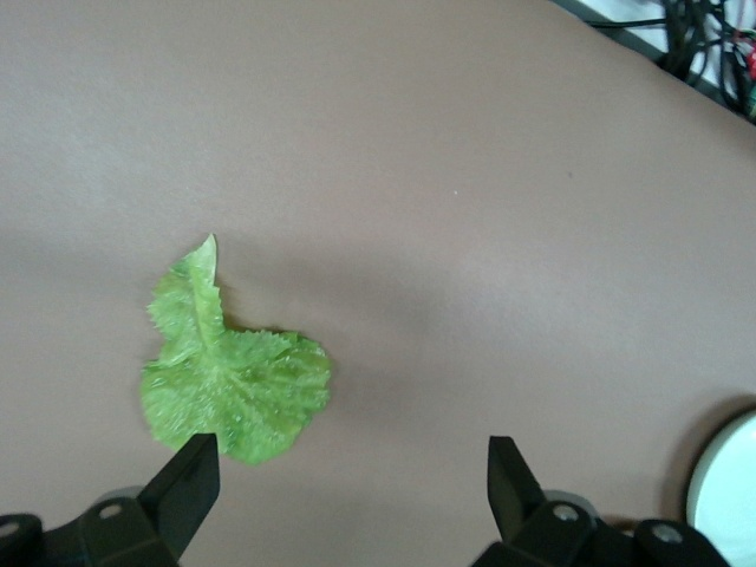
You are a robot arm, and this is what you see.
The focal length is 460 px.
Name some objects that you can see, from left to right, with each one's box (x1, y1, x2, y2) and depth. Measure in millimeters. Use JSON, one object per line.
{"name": "green lettuce leaf", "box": [141, 235, 331, 464], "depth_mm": 338}
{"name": "white round plate", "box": [686, 411, 756, 567], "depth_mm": 477}

